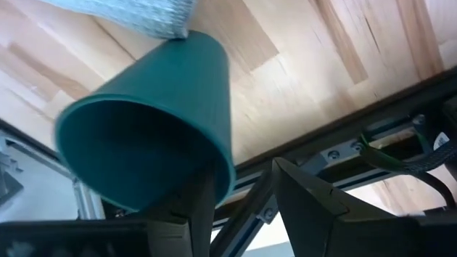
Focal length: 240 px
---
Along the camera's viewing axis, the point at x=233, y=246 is 20.2 centimeters out.
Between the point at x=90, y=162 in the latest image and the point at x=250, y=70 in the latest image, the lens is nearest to the point at x=90, y=162 in the latest image.
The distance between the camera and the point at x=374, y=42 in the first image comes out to 16.2 centimeters.
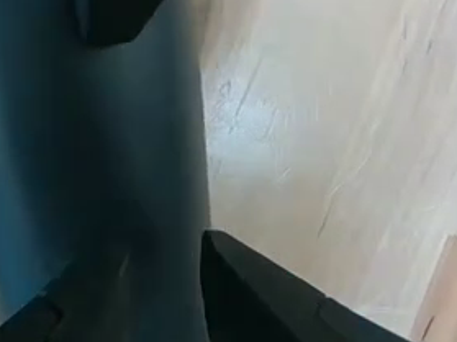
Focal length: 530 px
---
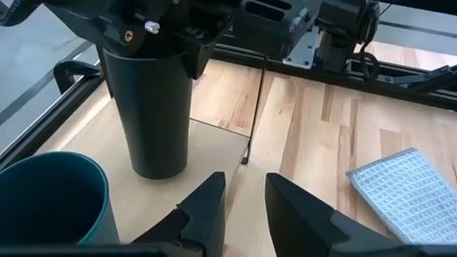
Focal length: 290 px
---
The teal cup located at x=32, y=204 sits 20.5 centimeters from the camera.
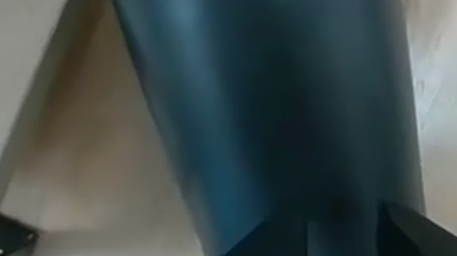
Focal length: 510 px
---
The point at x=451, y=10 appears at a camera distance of 16.9 centimeters.
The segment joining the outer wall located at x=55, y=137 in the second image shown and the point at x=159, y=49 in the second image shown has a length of 2.9 centimeters.
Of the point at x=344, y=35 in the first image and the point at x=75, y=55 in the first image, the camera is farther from the point at x=75, y=55 in the first image.
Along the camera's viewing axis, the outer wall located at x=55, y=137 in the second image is 10.1 centimeters out.
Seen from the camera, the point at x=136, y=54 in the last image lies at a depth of 12.1 centimeters.
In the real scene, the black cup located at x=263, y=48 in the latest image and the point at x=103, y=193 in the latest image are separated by 10.6 centimeters, point to point.
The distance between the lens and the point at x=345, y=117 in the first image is 20.3 centimeters.
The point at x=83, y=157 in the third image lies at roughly 19.8 centimeters from the camera.
